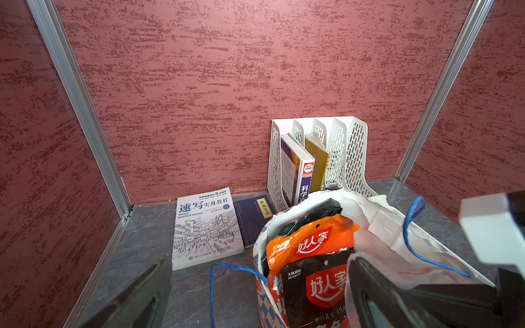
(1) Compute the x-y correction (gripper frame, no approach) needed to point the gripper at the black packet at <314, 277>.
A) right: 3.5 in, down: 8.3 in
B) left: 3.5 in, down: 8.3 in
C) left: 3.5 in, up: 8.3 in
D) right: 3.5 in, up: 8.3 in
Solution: A
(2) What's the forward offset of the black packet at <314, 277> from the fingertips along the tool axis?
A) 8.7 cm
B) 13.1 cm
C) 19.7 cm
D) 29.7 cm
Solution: B
